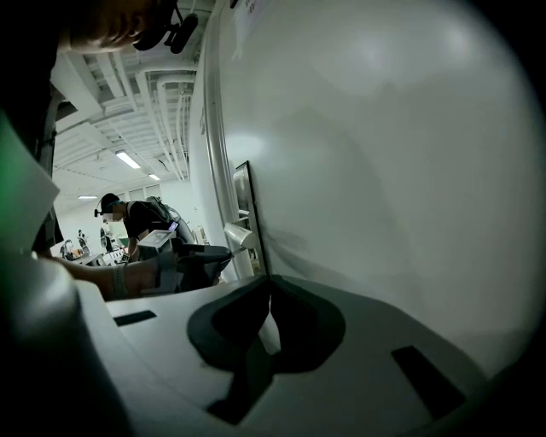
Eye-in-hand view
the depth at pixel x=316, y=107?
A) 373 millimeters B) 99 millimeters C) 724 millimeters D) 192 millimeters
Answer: B
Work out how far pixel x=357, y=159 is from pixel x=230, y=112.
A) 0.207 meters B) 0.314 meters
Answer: B
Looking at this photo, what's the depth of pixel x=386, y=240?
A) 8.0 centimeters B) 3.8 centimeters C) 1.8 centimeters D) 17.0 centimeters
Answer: A
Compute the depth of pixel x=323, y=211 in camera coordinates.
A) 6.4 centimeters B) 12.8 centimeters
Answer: B
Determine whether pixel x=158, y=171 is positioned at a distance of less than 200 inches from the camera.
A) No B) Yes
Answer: B
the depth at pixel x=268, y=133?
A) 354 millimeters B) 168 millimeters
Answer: B
